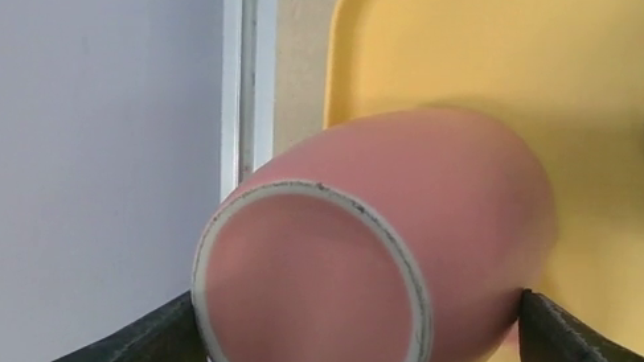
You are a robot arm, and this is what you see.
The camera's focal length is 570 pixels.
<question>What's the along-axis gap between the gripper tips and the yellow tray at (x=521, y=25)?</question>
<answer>9.4 cm.</answer>
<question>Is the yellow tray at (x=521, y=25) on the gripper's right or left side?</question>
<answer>Right.</answer>
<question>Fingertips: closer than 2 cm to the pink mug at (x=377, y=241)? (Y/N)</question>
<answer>N.</answer>
